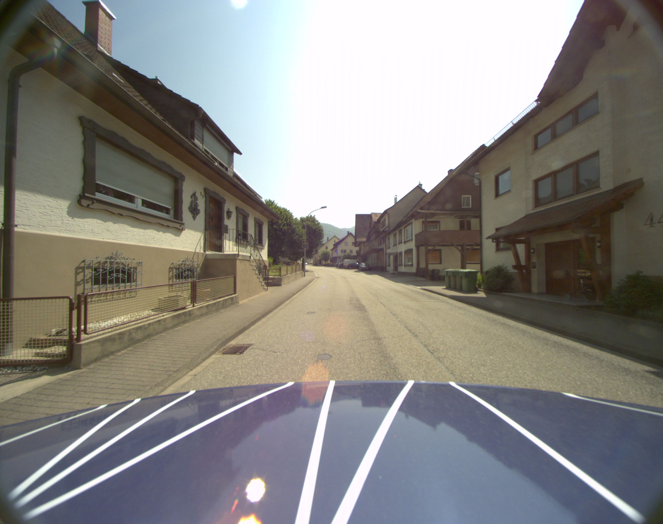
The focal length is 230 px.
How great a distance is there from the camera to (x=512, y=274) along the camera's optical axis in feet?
36.4

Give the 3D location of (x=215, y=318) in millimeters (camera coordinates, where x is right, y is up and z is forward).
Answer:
(-3330, -1513, 6591)

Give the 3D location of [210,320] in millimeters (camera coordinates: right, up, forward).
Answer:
(-3346, -1530, 6390)

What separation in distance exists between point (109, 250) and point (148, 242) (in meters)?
1.05

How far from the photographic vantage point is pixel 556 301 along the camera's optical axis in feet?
28.6

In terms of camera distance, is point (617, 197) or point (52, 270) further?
point (617, 197)

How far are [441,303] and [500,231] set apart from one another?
5.65m

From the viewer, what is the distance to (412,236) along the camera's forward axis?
22.9 meters

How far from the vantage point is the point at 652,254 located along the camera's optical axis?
6038 mm

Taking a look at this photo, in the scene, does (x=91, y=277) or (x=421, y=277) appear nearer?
(x=91, y=277)

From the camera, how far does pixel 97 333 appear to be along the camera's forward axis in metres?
4.26

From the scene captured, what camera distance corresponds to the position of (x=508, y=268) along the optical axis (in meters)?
11.4

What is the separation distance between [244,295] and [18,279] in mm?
5644

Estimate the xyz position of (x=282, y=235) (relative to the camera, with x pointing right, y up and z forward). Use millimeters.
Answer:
(-7019, 4110, 32279)

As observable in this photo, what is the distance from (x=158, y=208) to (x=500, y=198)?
1461 cm

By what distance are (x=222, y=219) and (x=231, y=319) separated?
461 centimetres

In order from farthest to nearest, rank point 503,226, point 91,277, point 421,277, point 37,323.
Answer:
point 421,277
point 503,226
point 91,277
point 37,323

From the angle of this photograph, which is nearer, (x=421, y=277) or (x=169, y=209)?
(x=169, y=209)

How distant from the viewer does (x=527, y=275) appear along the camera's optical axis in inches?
376

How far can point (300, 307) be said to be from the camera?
29.2ft

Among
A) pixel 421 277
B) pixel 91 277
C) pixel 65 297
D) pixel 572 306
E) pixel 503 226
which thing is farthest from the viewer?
pixel 421 277

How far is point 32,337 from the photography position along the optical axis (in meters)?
3.05

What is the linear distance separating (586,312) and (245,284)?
10910 millimetres
